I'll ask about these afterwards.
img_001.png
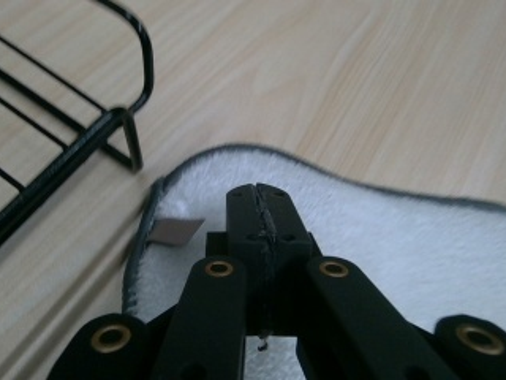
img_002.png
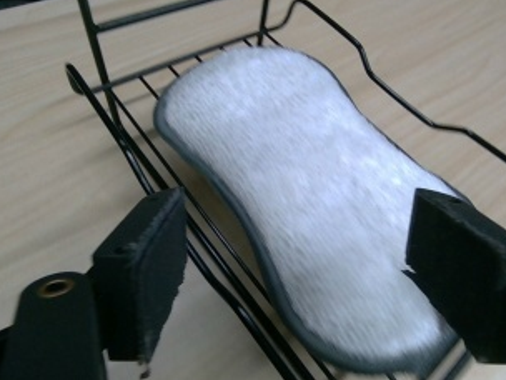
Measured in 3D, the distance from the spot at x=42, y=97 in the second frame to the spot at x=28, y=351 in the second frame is 21 cm.
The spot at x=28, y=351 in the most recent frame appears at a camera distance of 5 cm.
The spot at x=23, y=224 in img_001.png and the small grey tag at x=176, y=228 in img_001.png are 6 cm apart.
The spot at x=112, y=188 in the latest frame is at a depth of 19 cm.
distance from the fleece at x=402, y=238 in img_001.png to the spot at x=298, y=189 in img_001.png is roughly 4 cm
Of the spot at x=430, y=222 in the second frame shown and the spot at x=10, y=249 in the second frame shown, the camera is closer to the spot at x=430, y=222 in the second frame shown.
